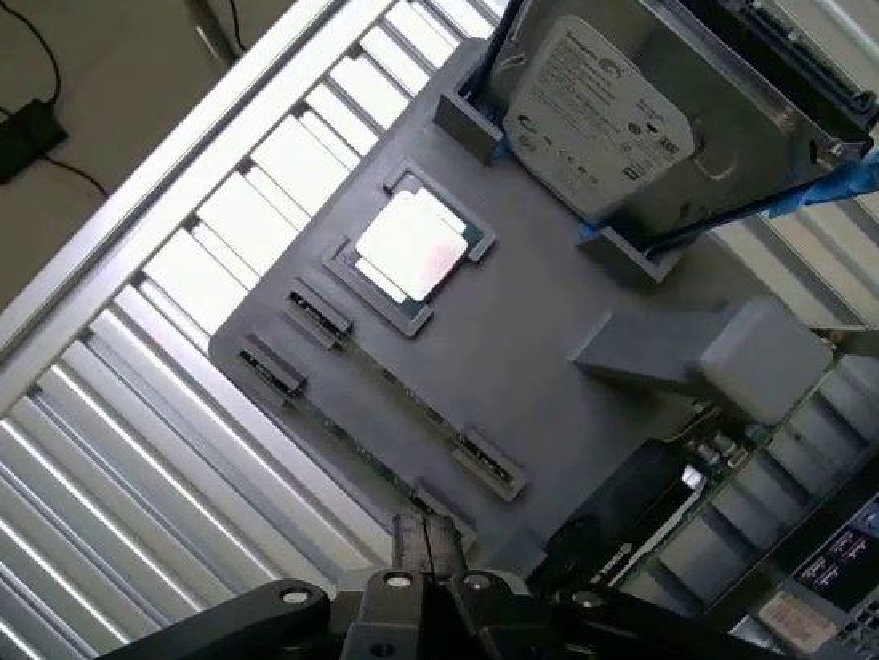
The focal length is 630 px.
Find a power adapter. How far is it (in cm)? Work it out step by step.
Position in the image: (29, 132)
Endpoints: (1, 123), (30, 164)
Span in the image = √((30 − 1)² + (164 − 123)²) = 50 px
True span ≈ 9.3 cm
Depth = focal length × true span / span in the image = 630 × 9.3 / 50 = 117.2 cm
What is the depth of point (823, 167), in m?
0.169
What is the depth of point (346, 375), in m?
0.313
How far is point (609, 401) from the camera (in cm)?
31.1
